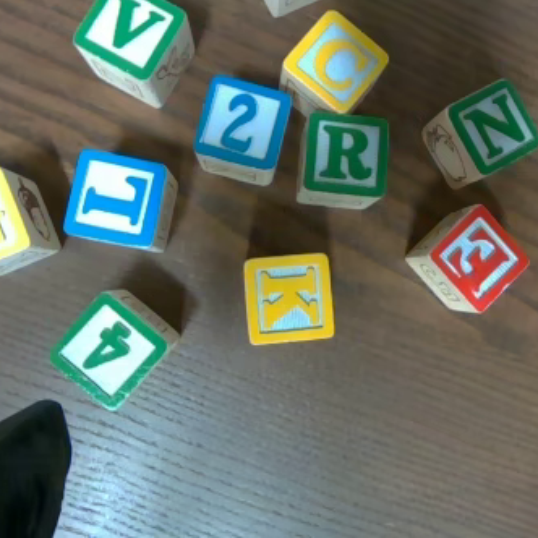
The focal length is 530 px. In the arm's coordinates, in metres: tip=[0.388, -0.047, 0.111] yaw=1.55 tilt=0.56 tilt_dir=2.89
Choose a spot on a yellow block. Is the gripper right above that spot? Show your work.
Yellow block: at (289, 305)
Spot straight below the gripper: (269, 356)
Error right in the image ≈ 0.005 m
Error up in the image ≈ 0.021 m
Image right, in the arm's axes = (cos(yaw), sin(yaw)) = (cos(1.55), sin(1.55)) = (0.021, 1.000)
Image up, in the arm's axes = (-sin(yaw), cos(yaw)) = (-1.000, 0.021)
Move = error right × image right + error up × image up = 0.005 × (0.021, 1.000) + 0.021 × (-1.000, 0.021) = (-0.021, 0.005) m
Goal = tip + move = (0.388, -0.047) + (-0.021, 0.005) = (0.367, -0.042) m
Distance to move = √((-0.021)² + 0.005²) = 0.022 m
Lined up (within 0.02 m)? 0.022 ≥ 0.02, so no
